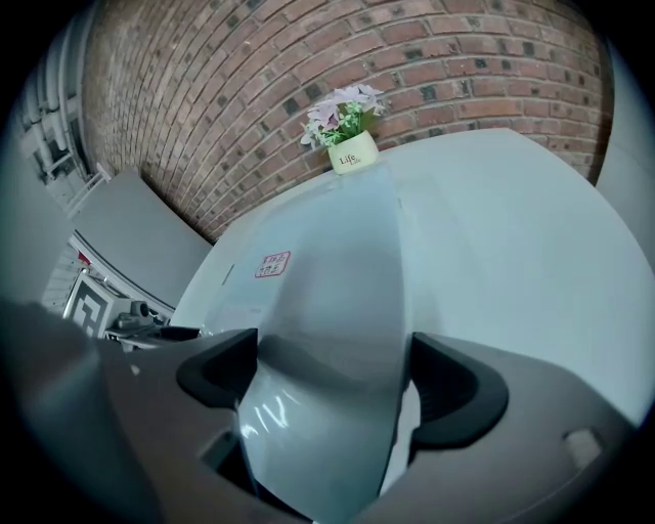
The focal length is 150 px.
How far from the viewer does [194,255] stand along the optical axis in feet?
2.641

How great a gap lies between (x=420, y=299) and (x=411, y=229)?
0.090 m

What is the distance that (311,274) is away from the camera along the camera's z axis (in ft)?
0.402

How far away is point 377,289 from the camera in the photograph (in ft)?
0.324

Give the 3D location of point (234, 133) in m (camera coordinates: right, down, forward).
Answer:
(-0.330, -0.430, 0.394)

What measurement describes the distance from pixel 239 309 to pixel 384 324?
0.464 feet

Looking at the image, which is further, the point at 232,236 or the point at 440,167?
the point at 232,236

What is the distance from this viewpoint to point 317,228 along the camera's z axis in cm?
14.9

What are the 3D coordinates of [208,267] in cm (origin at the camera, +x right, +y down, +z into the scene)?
(-48.3, 3.9, 51.4)

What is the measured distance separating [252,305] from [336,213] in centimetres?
12.3

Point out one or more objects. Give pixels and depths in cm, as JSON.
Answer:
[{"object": "package", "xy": [337, 275], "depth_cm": 11.3}]

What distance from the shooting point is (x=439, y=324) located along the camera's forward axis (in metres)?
0.104

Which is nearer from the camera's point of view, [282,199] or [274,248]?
[274,248]

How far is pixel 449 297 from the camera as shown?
4.41 inches

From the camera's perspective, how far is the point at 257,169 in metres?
0.505

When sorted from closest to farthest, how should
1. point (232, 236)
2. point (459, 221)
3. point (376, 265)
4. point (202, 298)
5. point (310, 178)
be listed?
point (376, 265)
point (459, 221)
point (202, 298)
point (310, 178)
point (232, 236)

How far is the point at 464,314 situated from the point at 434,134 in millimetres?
474

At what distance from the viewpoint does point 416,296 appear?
12.9cm
